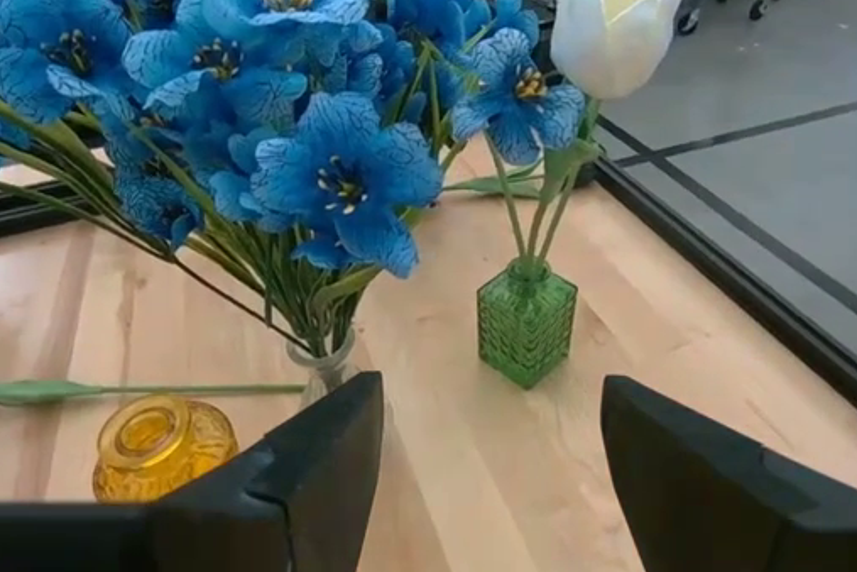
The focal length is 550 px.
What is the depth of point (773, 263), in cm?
184.5
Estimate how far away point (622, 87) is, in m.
0.150
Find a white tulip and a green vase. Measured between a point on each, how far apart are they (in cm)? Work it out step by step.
White tulip: at (614, 31), depth ≈ 13.5 cm
Green vase: at (528, 298), depth ≈ 36.5 cm
Difference in the image plane ≈ 6.8 cm
Depth difference = 36.5 − 13.5 = 23.0 cm
Distance = √(difference in the image plane² + depth difference²) = √(6.8² + 23.0²) = 24.0 cm
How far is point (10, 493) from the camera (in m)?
0.365
